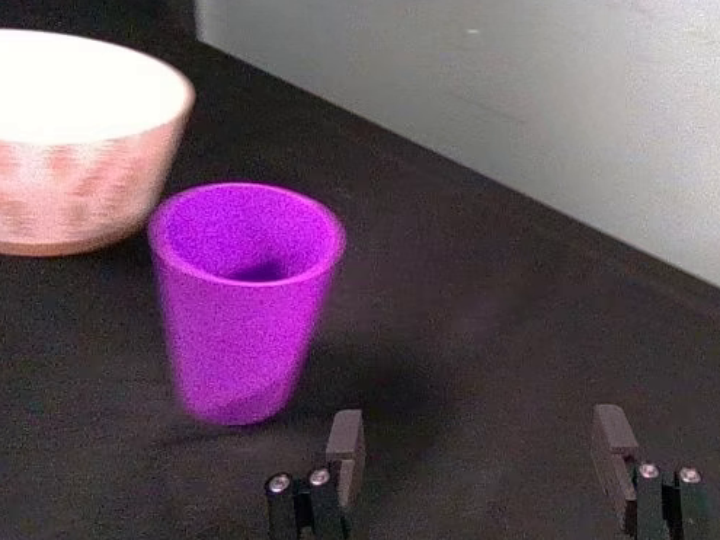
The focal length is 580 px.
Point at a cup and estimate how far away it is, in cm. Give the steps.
Pixel: (246, 255)
Edge pixels: (238, 184), (276, 411)
Apparent size = √((276 − 238)² + (411 − 184)²) = 230 px
Physical size ≈ 9.9 cm
Distance from the camera = focal length × physical size ÷ apparent size = 580 × 9.9 ÷ 230 = 25.0 cm
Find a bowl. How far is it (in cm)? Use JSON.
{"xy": [79, 117], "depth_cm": 34.0}
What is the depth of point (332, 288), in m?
0.34
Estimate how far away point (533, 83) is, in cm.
75.9
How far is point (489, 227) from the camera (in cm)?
43.0
